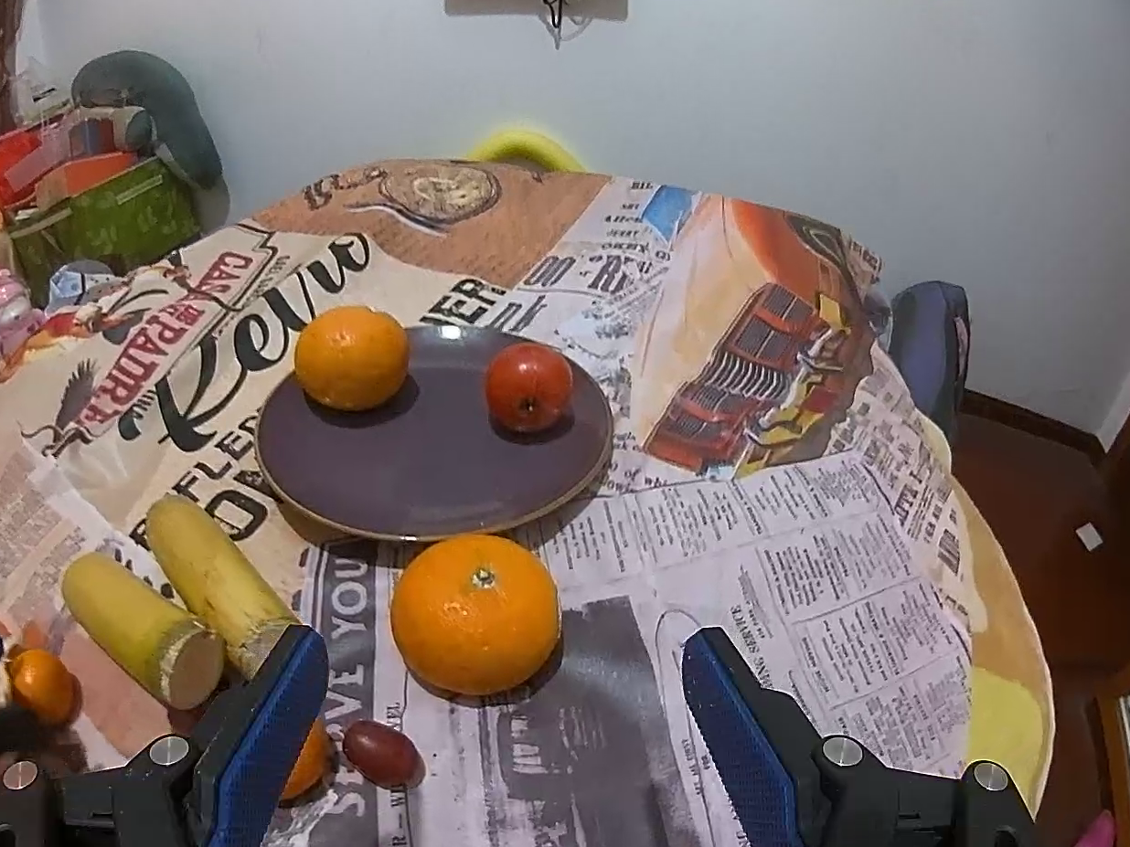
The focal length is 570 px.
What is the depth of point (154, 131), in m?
1.097
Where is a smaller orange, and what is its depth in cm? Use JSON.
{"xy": [317, 757], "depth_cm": 16.8}
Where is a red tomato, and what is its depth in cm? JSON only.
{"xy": [530, 382], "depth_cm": 28.8}
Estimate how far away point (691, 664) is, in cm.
10.6
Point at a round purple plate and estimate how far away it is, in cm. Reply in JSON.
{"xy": [414, 469], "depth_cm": 29.2}
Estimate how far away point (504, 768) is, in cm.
18.8
